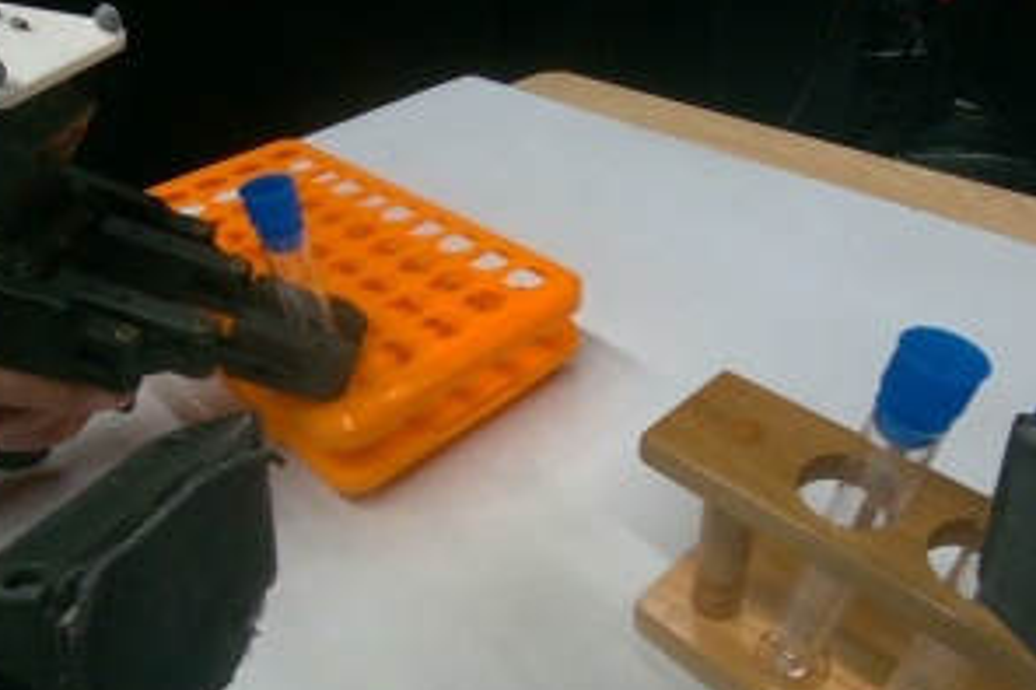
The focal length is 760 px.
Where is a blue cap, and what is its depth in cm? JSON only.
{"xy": [939, 369], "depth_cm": 13.5}
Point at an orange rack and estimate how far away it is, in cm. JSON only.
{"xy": [470, 306], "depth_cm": 30.3}
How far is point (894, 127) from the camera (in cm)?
178.6
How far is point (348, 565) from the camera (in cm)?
26.6
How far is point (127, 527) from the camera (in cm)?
6.3
